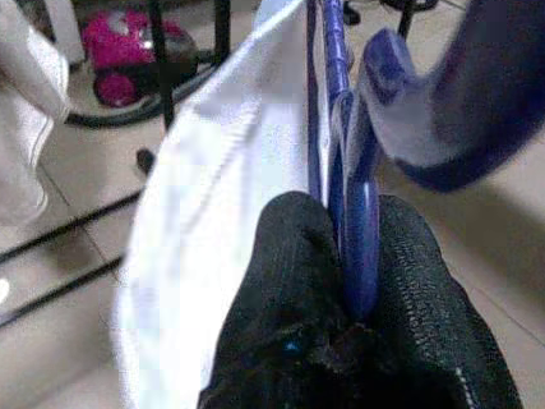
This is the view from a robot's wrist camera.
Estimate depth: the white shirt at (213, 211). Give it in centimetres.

14.2

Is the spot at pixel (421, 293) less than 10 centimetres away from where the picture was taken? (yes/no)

yes

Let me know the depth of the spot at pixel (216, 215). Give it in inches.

5.6

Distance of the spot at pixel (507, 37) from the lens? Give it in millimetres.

43

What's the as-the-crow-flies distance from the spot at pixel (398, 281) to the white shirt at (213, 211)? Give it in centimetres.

8.3

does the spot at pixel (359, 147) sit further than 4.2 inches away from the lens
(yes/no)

no

